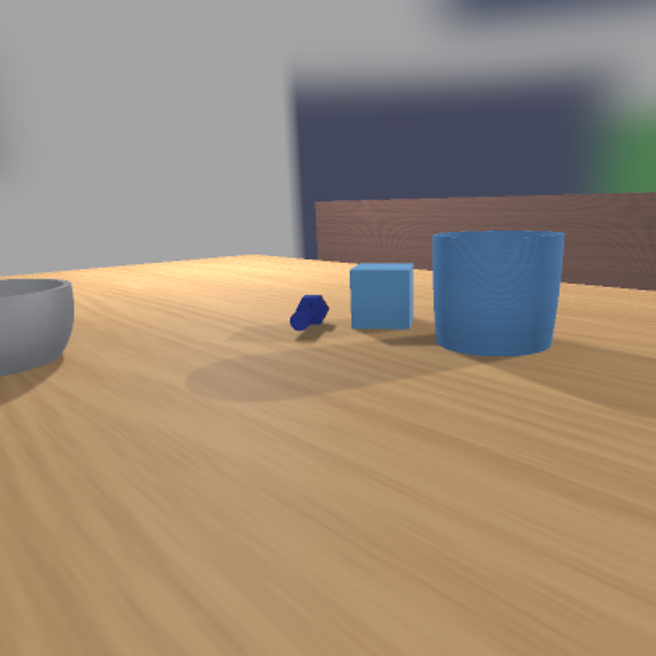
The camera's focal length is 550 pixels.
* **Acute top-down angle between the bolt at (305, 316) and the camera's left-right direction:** 79°
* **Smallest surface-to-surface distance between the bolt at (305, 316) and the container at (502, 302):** 10.1cm
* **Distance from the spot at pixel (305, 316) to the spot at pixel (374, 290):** 6.3cm
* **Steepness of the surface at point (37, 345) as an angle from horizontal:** 68°
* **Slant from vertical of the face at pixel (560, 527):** 90°
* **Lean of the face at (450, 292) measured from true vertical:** 2°
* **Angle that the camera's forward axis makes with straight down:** 78°
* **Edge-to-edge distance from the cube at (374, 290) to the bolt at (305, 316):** 2.4cm
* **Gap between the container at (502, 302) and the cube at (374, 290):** 3.2cm
